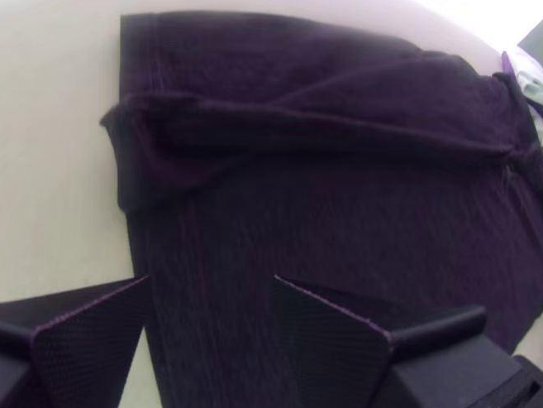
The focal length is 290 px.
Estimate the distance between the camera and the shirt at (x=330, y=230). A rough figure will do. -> 166 millimetres or so.
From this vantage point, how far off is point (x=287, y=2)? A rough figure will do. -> Roughly 234 millimetres.
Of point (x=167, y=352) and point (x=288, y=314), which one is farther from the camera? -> That would be point (x=167, y=352).
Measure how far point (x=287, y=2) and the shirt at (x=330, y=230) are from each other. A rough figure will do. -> I'd say 226 millimetres.
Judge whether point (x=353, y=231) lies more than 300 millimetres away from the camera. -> No
